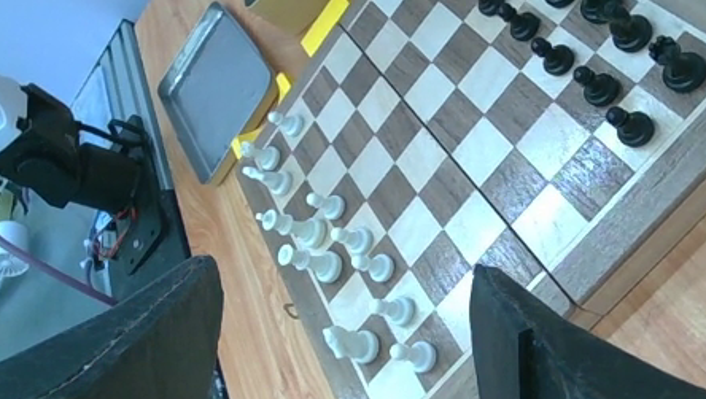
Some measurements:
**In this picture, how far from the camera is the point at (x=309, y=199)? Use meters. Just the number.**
0.422

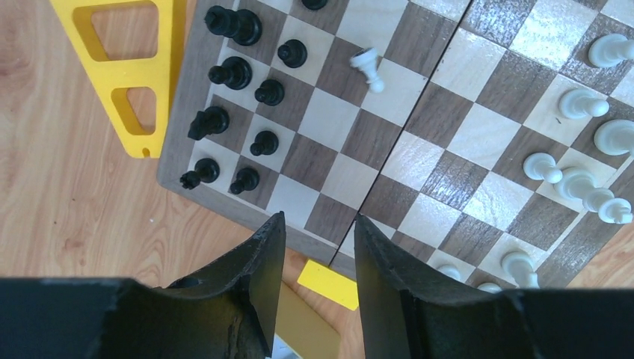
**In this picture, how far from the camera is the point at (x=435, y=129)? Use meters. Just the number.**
0.190

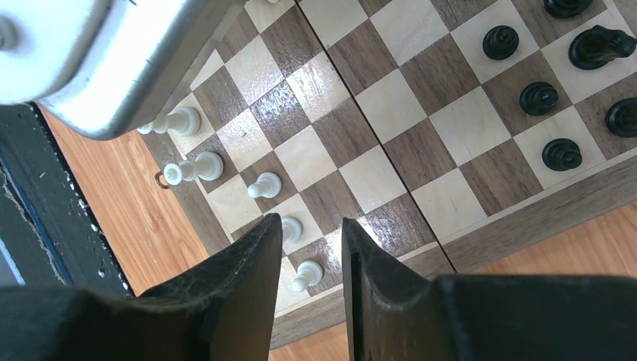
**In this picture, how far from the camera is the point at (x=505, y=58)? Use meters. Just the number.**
0.171

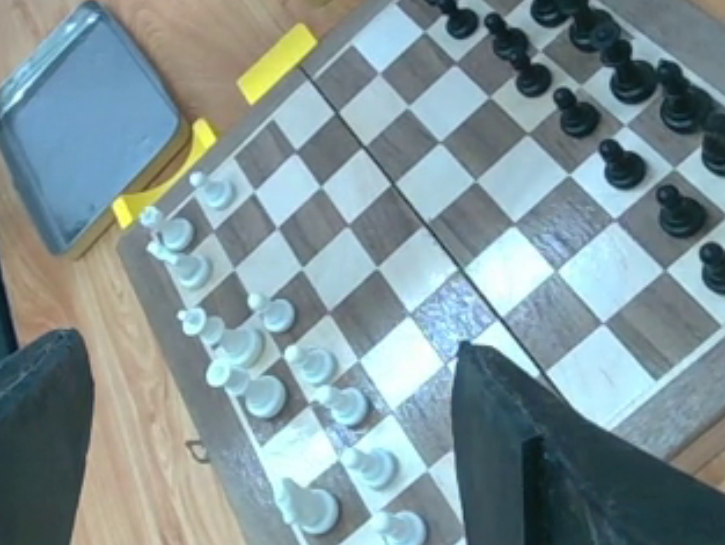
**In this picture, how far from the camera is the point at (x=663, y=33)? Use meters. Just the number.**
0.415

